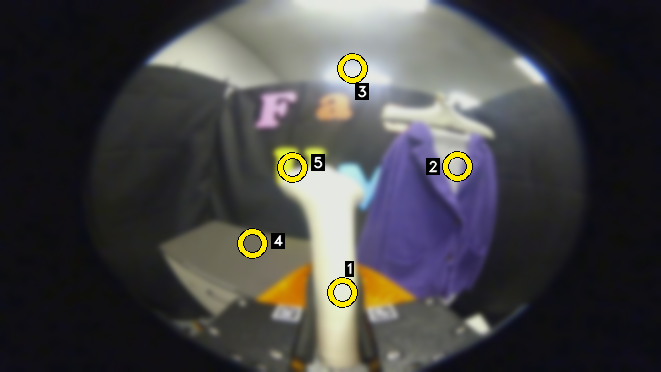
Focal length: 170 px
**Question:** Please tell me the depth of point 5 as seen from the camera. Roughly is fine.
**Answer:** I'd estimate 985 mm.

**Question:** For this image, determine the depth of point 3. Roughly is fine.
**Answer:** It's 1964 mm away.

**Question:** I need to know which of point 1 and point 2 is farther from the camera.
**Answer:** Looks like point 2.

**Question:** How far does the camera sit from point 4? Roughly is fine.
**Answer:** Estimated at 452 mm.

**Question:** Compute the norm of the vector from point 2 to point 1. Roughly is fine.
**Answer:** It's about 435 mm.

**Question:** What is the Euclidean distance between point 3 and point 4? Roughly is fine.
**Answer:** Straight line: 2897 mm.

